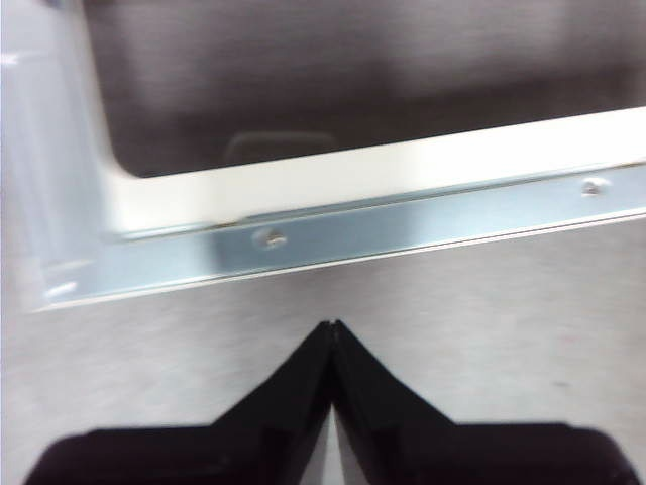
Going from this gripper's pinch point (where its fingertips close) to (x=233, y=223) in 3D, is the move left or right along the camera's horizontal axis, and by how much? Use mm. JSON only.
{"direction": "left", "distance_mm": 38}

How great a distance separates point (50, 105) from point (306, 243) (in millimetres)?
99

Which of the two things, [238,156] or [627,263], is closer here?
[238,156]

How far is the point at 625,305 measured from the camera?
0.239 m

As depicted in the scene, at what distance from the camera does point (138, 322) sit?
226mm

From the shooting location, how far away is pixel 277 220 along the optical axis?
0.172 metres

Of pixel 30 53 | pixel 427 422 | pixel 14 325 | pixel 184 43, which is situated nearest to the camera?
pixel 427 422

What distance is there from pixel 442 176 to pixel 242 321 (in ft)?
0.397

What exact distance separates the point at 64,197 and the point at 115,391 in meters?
0.116

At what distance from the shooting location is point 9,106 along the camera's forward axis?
15.5 cm

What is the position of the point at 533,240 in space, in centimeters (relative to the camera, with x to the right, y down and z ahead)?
(10.1, -0.1, 22.8)

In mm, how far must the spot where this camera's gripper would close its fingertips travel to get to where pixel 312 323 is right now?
109

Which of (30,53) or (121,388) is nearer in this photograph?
(30,53)

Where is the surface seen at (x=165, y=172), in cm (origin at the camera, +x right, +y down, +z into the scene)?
(-7.6, -3.3, 21.1)

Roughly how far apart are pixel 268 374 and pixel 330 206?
0.107 metres

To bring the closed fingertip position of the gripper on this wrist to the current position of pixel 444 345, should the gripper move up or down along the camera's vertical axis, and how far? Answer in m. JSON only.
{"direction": "down", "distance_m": 0.023}

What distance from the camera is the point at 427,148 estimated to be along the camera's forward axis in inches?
6.77

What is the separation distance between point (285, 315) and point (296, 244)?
6.9 centimetres

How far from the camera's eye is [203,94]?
204 millimetres

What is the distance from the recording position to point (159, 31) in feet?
0.648

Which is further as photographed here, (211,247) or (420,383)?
(420,383)

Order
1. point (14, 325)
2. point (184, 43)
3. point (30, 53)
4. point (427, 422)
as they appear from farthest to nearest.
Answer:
point (14, 325), point (184, 43), point (30, 53), point (427, 422)

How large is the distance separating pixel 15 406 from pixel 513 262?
0.260m

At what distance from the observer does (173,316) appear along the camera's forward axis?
22.6 centimetres

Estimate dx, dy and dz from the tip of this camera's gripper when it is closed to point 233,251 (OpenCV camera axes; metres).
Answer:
(-0.037, -0.027, 0.048)

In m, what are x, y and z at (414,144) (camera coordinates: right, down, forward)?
(0.031, -0.037, 0.172)

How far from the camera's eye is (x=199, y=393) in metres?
0.236
